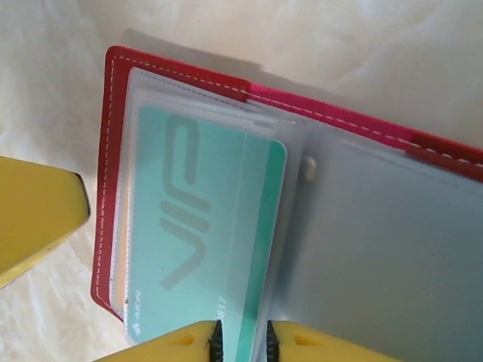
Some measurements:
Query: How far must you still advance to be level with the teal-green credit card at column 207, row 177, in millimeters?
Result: About 33 mm.
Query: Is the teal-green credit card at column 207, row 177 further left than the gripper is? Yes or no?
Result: Yes.
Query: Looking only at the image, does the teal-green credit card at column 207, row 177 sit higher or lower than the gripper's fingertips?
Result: Higher.
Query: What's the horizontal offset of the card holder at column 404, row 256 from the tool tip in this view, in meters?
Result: 0.035 m right.
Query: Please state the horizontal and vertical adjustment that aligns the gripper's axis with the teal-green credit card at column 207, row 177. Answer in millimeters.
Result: 11 mm left, then 29 mm up.
